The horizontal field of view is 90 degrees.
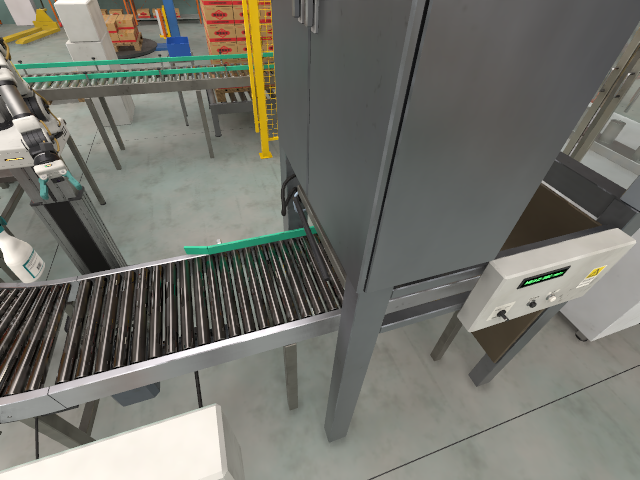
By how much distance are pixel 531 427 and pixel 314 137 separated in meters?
2.013

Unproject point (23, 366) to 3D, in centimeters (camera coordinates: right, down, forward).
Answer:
(-99.2, 42.3, 107.8)

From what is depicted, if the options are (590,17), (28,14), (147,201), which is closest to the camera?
(590,17)

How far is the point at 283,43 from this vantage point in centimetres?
89.1

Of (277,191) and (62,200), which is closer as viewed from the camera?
(62,200)

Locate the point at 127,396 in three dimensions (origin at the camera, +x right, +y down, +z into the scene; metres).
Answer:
(-0.768, 0.624, 1.285)

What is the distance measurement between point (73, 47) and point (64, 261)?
102.42 inches

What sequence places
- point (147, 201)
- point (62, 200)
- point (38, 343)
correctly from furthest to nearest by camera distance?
point (147, 201), point (62, 200), point (38, 343)

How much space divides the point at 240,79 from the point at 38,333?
2.867m

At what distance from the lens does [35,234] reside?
2.711 meters

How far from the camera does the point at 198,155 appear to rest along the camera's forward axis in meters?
3.737

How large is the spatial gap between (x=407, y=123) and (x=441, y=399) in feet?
6.177

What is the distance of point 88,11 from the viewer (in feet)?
11.100

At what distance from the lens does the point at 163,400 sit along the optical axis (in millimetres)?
1810

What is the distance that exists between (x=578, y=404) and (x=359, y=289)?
2.032 metres

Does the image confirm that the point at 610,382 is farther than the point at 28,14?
No

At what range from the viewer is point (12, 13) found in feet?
24.812

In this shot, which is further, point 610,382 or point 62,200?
point 610,382

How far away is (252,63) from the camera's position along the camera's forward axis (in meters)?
3.082

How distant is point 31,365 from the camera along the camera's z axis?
109.8 cm

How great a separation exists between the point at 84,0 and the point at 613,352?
569.6 cm

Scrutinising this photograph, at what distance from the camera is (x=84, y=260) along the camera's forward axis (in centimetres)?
190.9

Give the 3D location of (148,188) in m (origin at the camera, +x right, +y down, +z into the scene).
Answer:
(-1.725, -0.518, 3.239)
